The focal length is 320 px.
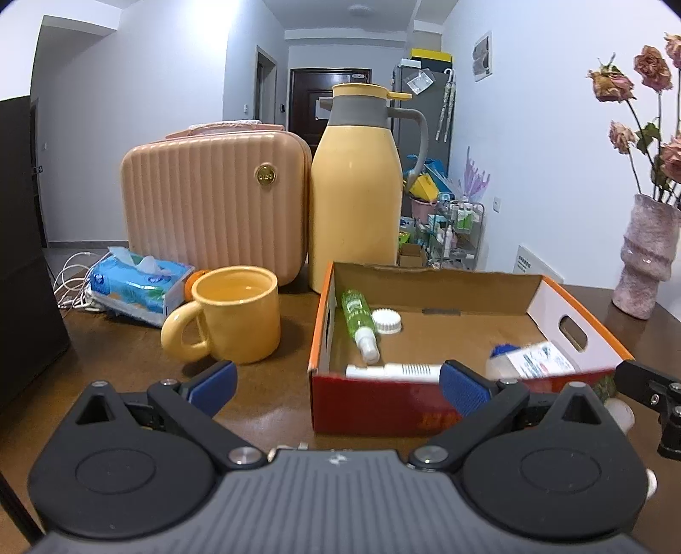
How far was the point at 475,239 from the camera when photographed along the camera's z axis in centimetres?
197.1

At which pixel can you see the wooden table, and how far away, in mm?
(128,362), 303 mm

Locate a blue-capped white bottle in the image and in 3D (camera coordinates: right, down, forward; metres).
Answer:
(530, 360), at (0.182, 0.072, 0.257)

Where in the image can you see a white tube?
(394, 371)

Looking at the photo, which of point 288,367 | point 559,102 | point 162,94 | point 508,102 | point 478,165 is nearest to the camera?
point 288,367

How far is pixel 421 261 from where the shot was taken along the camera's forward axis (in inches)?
83.78

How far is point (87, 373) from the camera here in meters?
0.27

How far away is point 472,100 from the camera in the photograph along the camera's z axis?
1.99 m

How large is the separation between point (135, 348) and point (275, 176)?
0.941 feet

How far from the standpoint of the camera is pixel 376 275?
0.42 metres

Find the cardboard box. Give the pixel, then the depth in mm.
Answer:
(430,294), 433 mm

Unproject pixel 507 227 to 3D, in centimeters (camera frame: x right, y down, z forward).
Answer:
(92.5, -31.1, 155.3)

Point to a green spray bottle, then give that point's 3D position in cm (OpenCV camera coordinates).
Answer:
(359, 317), at (2.3, 3.8, 36.9)

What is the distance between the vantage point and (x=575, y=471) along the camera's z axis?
0.04 meters

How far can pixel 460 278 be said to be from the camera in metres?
0.42

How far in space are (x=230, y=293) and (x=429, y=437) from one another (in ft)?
0.91

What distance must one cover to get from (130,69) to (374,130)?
10.501ft

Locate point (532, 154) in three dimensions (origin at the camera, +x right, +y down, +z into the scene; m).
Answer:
(0.937, -0.633, 1.244)

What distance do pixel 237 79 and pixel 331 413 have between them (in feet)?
10.06

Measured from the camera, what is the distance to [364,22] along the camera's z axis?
10.147ft

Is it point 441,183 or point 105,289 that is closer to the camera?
point 105,289

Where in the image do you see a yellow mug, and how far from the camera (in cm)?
(236,313), 29.8 cm

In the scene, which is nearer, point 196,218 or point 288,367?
point 288,367
